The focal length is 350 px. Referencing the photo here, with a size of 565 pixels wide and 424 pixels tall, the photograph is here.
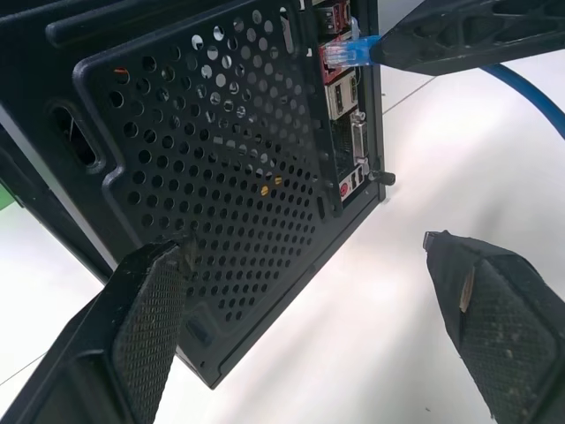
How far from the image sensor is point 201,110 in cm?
13.3

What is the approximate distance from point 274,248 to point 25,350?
0.706 ft

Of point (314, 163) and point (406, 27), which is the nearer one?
point (406, 27)

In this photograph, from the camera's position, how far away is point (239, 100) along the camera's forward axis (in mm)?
144

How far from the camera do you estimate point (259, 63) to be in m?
0.145

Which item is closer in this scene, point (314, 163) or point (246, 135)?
point (246, 135)

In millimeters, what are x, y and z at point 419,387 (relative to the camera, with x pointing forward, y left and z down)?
(171, -68, 87)

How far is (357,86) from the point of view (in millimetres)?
213

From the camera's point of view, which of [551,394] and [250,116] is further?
[250,116]

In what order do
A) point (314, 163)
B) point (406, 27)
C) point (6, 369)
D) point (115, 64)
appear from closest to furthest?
point (115, 64), point (406, 27), point (314, 163), point (6, 369)

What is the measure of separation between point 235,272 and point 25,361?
0.643 feet

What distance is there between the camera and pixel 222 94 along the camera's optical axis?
0.451 feet

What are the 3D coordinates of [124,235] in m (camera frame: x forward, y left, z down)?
(0.122, 0.056, 0.008)

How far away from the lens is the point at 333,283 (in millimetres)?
234

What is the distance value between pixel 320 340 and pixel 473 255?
14.6 cm

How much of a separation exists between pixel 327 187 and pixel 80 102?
0.145 meters

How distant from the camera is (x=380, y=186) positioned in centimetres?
27.0

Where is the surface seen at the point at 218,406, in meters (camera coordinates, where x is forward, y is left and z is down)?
(0.186, 0.035, 0.105)

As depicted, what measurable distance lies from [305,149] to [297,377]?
0.409ft

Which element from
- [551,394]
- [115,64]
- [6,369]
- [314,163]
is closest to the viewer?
[551,394]

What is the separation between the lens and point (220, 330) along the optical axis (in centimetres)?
17.7

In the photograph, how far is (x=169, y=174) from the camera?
130mm

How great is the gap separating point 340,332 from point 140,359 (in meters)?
0.159
